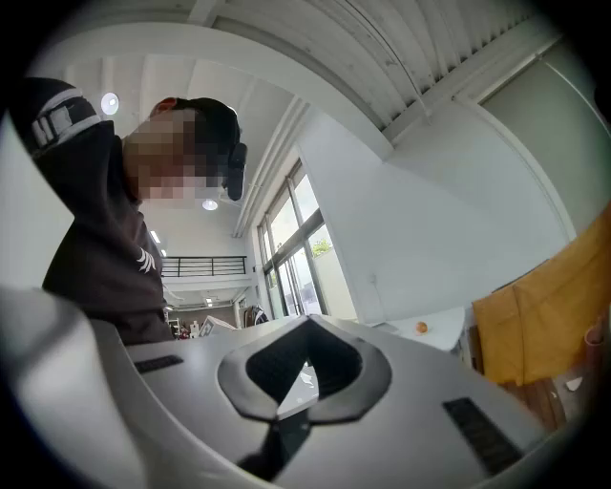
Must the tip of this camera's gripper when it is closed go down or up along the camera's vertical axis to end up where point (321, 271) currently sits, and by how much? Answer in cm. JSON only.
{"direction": "down", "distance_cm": 43.6}

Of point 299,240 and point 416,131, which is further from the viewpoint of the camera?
point 299,240

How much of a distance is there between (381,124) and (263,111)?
9.009 feet

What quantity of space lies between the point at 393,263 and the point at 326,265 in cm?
127.4

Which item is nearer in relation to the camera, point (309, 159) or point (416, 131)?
point (416, 131)

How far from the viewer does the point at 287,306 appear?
3.223 meters

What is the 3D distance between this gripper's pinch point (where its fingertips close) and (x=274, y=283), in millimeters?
3980

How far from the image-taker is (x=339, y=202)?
180.4 centimetres

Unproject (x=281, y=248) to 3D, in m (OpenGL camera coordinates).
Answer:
(-0.602, -0.127, -3.395)

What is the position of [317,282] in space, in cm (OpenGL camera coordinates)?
(18.7, -67.3, -246.1)

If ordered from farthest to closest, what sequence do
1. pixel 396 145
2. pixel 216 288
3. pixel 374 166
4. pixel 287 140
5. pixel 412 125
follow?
pixel 216 288
pixel 287 140
pixel 374 166
pixel 396 145
pixel 412 125

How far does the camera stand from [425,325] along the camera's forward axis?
63.0 cm

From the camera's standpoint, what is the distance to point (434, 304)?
89.8 cm

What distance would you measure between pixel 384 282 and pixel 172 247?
6004 millimetres

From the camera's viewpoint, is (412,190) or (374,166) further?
(374,166)

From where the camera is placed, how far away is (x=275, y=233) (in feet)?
13.322

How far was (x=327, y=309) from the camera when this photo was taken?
7.501 ft

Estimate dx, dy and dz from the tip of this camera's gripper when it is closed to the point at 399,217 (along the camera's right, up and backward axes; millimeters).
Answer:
(861, 294, -1087)

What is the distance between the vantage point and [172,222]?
13.834 feet

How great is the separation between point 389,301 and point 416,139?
1562mm

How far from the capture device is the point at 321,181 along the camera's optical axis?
2.094 metres

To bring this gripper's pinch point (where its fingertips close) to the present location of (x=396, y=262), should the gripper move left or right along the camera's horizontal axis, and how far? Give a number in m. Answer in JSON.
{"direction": "right", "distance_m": 0.837}

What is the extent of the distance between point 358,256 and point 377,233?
0.335m

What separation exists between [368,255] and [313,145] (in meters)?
2.080

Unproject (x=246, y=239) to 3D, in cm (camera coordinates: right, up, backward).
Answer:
(-230.2, 16.1, -535.1)

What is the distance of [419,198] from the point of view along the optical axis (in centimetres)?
103.8

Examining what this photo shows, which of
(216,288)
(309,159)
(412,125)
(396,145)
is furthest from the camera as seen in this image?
(216,288)
